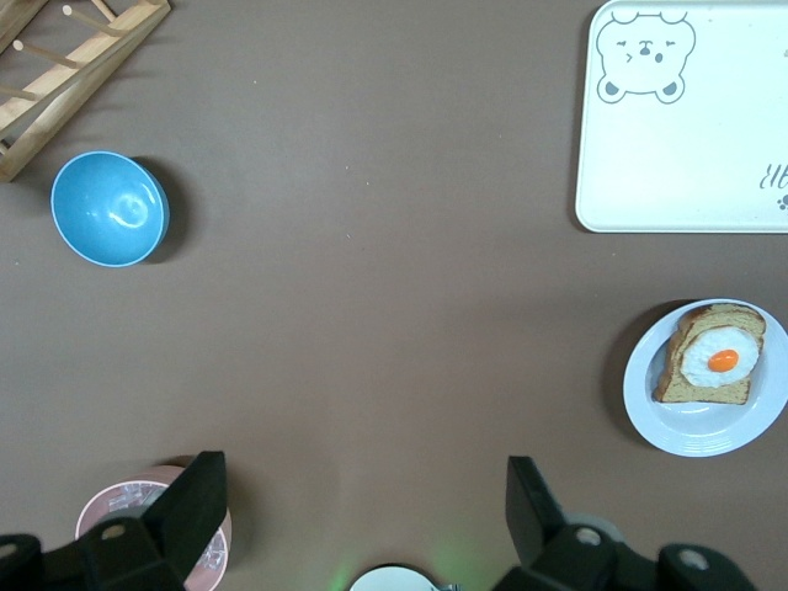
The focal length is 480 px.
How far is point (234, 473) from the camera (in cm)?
69.2
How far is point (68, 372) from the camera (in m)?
0.661
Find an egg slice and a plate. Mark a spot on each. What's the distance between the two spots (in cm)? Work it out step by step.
Egg slice: pixel (720, 356), depth: about 59.3 cm
Plate: pixel (693, 430), depth: about 64.4 cm
Offset in the image plane: about 10.6 cm
Depth offset = 64.4 - 59.3 = 5.1 cm
Distance = sqrt(offset in the image plane^2 + depth offset^2) = sqrt(10.6^2 + 5.1^2) = 11.8 cm
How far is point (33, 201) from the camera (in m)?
0.610
